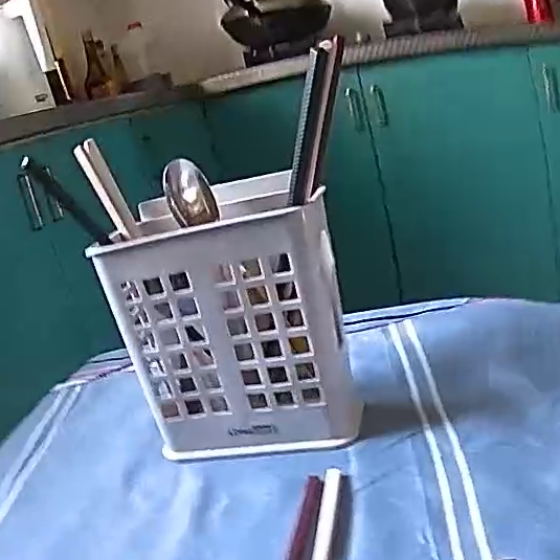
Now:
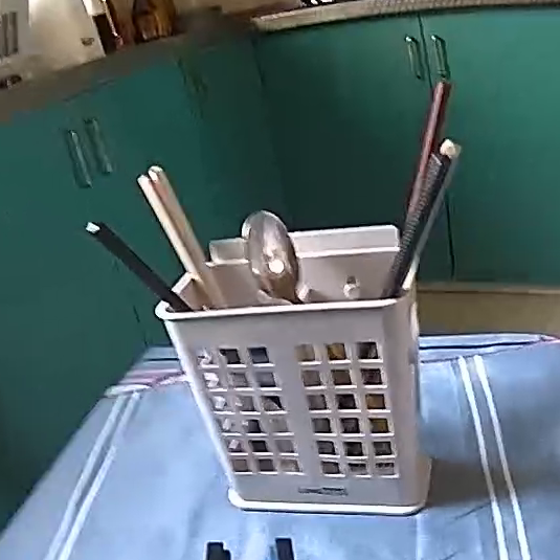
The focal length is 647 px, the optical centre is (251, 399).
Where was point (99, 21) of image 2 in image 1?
[52, 77]
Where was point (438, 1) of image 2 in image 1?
[374, 52]
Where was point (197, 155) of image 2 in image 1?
hidden
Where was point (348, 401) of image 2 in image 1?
[266, 321]
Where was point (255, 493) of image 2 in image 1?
[187, 441]
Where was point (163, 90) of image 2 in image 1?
[114, 144]
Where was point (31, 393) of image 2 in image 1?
out of view
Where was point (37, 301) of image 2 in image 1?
out of view
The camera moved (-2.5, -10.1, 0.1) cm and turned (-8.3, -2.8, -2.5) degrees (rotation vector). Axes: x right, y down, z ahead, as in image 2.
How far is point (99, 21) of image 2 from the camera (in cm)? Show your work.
Same point in image 1: (52, 77)
Lens distortion: too large to triangulate
Estimated depth ~ 107.5 cm
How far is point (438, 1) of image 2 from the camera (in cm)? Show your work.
Same point in image 1: (374, 52)
Lens distortion: too large to triangulate
Estimated depth ~ 121.2 cm
